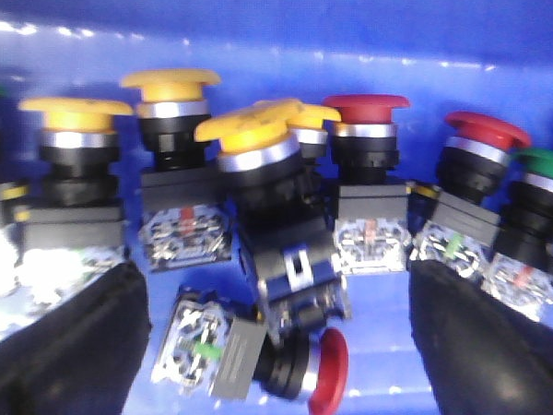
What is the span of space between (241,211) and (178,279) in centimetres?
6.1

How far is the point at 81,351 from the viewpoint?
0.08 metres

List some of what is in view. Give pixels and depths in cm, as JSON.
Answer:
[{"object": "blue wall", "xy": [276, 24], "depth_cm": 19.6}]

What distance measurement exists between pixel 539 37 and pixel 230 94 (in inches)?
6.20

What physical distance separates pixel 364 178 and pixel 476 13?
0.331 ft

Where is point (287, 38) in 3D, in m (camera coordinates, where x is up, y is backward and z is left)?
(0.075, -0.199, -0.005)

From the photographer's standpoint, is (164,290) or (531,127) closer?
(164,290)

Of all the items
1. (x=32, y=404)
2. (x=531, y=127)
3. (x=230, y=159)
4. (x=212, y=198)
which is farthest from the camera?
(x=531, y=127)

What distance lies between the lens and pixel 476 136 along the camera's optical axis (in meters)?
0.20

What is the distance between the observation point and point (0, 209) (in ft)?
0.51

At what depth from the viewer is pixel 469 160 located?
202 millimetres

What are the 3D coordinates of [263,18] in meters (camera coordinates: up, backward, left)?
(0.081, -0.194, 0.006)

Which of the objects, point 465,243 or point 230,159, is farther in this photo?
point 465,243

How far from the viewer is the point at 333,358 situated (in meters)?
0.20

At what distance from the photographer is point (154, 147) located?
171 millimetres

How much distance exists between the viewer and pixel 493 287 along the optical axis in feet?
0.68

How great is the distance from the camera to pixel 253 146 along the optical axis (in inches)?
5.73

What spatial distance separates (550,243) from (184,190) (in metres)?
0.16
